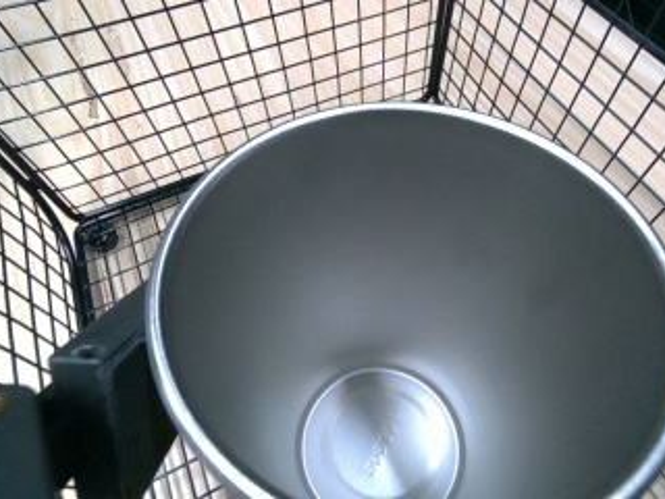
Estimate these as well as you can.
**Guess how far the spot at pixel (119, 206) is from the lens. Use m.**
roughly 0.230 metres

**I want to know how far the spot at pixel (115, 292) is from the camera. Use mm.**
roughly 209 millimetres

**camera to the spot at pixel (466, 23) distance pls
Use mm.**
roughly 301 millimetres

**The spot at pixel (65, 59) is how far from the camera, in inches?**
roughly 12.1 inches

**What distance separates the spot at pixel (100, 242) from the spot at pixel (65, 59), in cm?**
roughly 16.2 centimetres

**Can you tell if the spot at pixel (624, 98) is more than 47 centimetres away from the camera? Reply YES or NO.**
NO

